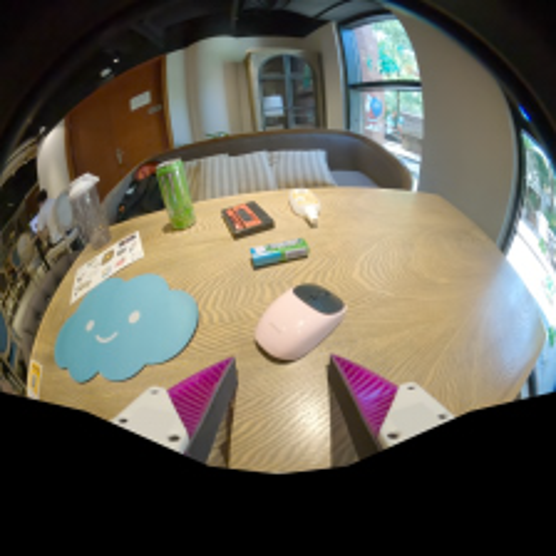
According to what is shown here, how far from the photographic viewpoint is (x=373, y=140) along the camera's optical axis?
3.578 ft

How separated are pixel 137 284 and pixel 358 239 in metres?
0.381

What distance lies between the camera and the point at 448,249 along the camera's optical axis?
12.53 inches

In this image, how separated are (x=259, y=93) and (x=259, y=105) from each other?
0.167 m

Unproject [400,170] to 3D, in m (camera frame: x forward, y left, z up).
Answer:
(0.901, -0.642, 0.563)

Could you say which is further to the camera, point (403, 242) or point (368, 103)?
point (368, 103)

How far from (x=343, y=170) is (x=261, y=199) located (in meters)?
1.033

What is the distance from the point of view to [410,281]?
10.54 inches

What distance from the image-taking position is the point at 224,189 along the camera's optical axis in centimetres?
104.6

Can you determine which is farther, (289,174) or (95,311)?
(289,174)

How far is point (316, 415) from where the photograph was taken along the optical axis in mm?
160

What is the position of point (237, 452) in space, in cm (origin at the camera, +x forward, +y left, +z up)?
(13.6, 3.5, -15.0)

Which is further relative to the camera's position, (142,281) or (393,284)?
(142,281)

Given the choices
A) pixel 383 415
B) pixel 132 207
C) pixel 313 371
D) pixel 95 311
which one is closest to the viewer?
pixel 383 415

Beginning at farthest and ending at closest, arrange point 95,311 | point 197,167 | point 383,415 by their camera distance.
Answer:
1. point 197,167
2. point 95,311
3. point 383,415

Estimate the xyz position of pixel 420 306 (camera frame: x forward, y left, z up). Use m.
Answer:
(0.234, -0.183, -0.037)

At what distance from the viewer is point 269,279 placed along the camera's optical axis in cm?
29.4

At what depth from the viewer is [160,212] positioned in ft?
1.749

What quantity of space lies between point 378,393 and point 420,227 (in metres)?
0.415

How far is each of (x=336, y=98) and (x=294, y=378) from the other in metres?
2.632

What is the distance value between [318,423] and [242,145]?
152.6 centimetres

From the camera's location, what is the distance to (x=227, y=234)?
391 mm

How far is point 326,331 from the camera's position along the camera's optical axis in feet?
0.697
